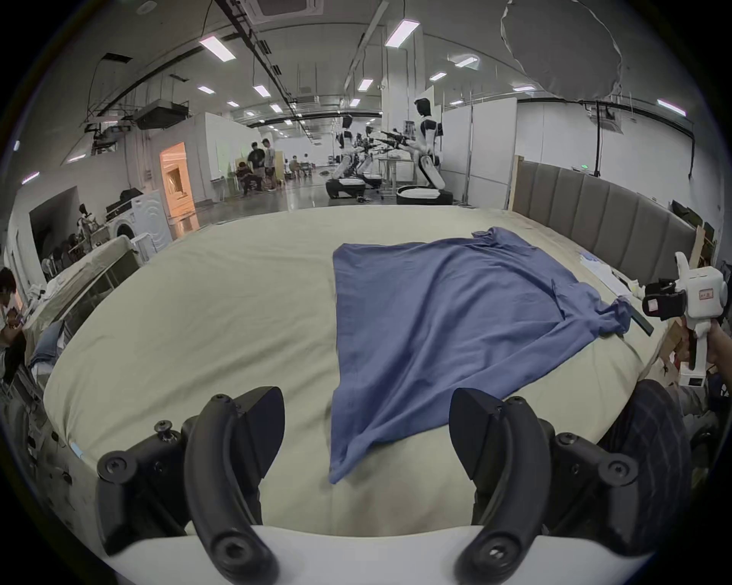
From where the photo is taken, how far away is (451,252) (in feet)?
1.62

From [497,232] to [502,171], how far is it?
102.53 inches

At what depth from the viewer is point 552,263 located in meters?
0.46

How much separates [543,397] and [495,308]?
17.6 centimetres

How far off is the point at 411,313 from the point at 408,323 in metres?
0.02

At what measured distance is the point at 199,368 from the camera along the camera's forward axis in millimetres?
227

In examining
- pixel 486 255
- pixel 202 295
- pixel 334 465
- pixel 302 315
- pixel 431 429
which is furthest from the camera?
pixel 486 255

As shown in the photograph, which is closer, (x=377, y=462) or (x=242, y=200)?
(x=377, y=462)

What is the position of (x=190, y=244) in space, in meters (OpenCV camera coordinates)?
(-0.739, -0.208, 0.700)

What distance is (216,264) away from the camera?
1.651 feet

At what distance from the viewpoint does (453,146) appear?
3154mm

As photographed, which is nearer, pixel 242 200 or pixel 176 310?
pixel 176 310

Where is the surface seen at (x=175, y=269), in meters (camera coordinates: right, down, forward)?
(-0.606, -0.078, 0.509)

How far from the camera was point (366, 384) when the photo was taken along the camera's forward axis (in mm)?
218

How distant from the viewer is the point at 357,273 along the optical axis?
427 millimetres

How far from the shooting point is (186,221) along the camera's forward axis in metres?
3.87

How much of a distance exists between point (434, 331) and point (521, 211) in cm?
127.2

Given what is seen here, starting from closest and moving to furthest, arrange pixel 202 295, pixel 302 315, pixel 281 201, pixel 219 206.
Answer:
pixel 302 315 → pixel 202 295 → pixel 281 201 → pixel 219 206

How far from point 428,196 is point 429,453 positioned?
270.1 centimetres

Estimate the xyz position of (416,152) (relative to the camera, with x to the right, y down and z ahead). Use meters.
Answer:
(0.615, -1.717, 2.228)

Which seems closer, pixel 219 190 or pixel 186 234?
pixel 186 234

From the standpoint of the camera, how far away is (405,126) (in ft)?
15.28

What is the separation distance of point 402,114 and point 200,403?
6661 millimetres
